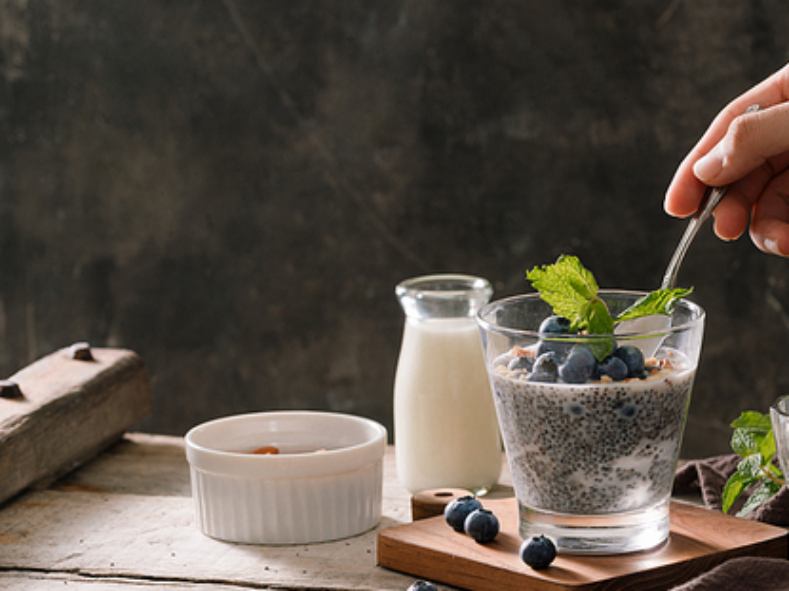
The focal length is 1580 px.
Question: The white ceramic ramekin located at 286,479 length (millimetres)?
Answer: 78 millimetres.

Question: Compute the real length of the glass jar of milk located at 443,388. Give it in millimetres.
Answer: 98 millimetres.

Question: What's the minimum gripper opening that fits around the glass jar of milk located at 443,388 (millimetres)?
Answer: 44 millimetres.

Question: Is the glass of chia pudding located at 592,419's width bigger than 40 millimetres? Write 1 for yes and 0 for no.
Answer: 1

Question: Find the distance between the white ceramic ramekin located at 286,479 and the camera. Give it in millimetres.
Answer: 653 millimetres.

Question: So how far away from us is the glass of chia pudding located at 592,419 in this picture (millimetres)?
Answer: 582 millimetres.

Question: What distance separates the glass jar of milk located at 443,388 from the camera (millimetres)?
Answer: 729 millimetres.

